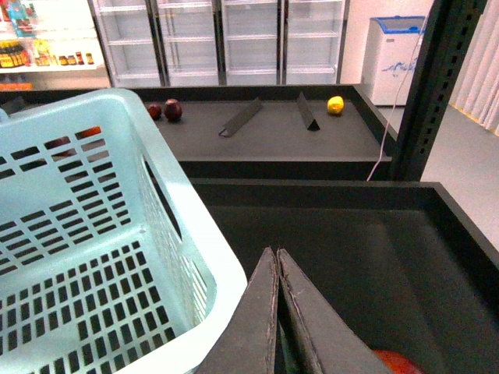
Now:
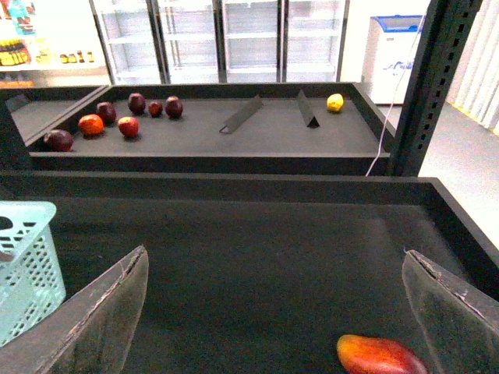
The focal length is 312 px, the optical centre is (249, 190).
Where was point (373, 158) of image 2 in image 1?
[374, 162]
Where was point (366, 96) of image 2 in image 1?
[366, 98]
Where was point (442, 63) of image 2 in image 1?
[445, 67]
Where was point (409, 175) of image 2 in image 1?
[411, 180]
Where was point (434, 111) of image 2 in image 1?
[437, 115]
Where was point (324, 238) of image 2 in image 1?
[326, 245]
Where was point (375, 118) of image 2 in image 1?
[376, 120]
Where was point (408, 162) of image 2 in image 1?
[410, 167]
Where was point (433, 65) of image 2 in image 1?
[436, 68]
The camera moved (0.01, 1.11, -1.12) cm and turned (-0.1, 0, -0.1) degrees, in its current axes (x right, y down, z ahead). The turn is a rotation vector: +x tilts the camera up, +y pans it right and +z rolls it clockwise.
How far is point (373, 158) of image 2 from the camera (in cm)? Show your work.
Same point in image 1: (374, 162)
Lens distortion: small
Without the rotation = (374, 162) rotated by (0.1, 0, 0.1) degrees = (374, 162)
Shift in y = 162 − 158 = 4 px, too small to triangulate
Depth by eye ≈ 85.6 cm
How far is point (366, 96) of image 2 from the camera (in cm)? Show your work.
Same point in image 1: (366, 98)
Lens distortion: small
Without the rotation = (366, 98) rotated by (0.1, 0, 0.1) degrees = (366, 98)
Shift in y = 98 − 96 = 2 px, too small to triangulate
Depth by eye ≈ 130.0 cm
